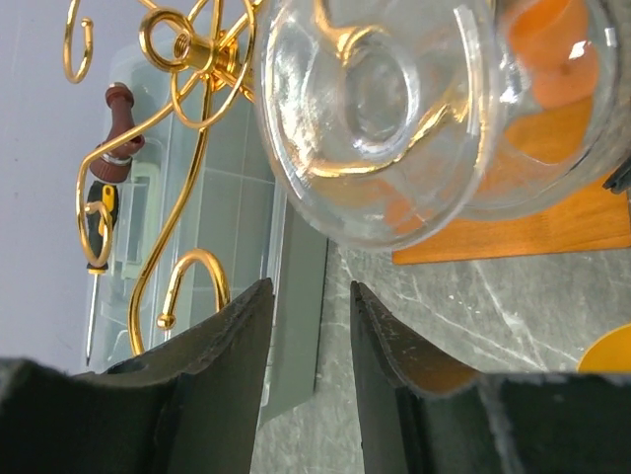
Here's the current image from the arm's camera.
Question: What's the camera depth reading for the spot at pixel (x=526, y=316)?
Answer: The depth is 14.8 inches.

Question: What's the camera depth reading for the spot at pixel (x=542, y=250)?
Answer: The depth is 14.0 inches.

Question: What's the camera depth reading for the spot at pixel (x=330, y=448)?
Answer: The depth is 20.1 inches.

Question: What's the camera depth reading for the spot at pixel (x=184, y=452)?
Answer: The depth is 2.5 inches.

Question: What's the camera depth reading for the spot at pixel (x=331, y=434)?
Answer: The depth is 20.1 inches.

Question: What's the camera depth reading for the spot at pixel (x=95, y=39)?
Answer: The depth is 20.7 inches.

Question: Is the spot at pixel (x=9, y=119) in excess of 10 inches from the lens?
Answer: Yes

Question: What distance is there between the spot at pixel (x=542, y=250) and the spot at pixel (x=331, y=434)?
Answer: They're about 12.8 inches apart.

